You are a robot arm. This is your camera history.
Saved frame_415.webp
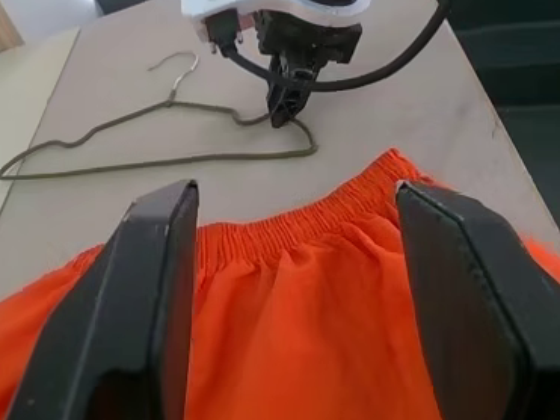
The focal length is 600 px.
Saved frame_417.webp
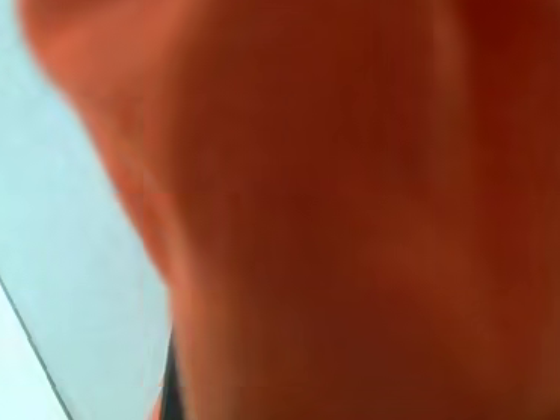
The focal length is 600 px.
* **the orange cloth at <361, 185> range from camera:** 2.6 inches.
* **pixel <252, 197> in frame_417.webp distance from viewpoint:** 2.6 inches.
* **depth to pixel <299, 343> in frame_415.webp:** 12.0 inches.
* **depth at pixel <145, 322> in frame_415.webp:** 2.5 inches.
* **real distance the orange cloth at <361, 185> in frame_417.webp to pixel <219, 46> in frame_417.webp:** 0.9 inches.
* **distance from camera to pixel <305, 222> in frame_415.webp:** 14.3 inches.
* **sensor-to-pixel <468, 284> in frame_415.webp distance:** 2.9 inches.
